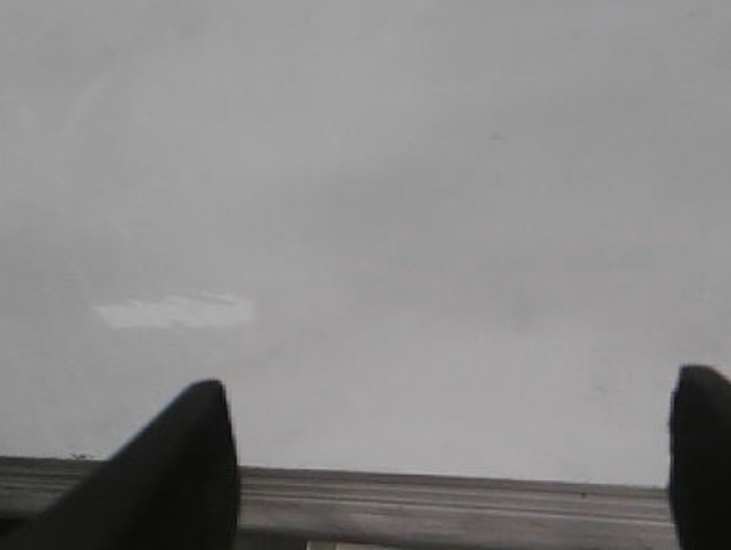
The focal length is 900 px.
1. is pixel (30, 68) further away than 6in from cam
Yes.
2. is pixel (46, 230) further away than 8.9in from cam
Yes.
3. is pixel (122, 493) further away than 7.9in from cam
No.
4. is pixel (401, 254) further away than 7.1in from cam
Yes.
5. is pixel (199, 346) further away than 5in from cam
Yes.
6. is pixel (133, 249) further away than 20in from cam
No.
